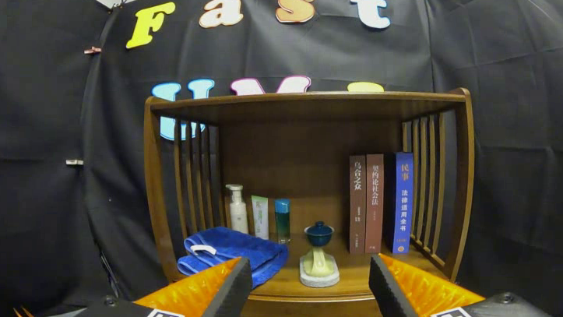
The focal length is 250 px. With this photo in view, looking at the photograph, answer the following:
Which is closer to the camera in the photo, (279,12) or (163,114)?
(163,114)

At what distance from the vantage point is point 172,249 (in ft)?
1.416

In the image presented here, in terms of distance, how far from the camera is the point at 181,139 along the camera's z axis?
0.521 metres

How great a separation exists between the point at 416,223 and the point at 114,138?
135.2 centimetres

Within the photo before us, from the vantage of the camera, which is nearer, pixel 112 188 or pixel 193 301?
pixel 193 301

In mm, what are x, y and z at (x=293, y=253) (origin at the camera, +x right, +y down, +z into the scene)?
(25, 263, 577)

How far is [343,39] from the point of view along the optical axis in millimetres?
1031

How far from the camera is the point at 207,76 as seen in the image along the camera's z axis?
1.084m

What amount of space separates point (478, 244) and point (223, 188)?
3.267 ft

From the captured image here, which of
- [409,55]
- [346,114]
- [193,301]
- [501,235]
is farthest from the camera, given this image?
[409,55]

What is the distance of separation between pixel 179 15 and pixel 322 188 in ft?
4.119

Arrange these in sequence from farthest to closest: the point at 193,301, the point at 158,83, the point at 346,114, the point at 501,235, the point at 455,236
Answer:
the point at 158,83, the point at 501,235, the point at 346,114, the point at 455,236, the point at 193,301

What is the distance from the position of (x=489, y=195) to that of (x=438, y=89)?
60.9 cm

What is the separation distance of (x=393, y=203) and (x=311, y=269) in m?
0.242

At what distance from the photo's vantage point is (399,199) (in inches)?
19.86

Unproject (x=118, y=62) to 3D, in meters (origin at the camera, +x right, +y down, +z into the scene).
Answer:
(-0.925, -0.593, 1.108)

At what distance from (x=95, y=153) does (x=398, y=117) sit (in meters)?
1.383

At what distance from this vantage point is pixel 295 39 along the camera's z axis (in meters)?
1.050

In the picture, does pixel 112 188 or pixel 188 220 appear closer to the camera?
pixel 188 220

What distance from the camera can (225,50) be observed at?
108.1cm

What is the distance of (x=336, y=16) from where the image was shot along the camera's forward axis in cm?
103.7

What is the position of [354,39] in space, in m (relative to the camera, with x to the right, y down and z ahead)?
(0.323, -0.636, 1.027)

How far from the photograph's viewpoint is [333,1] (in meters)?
1.044
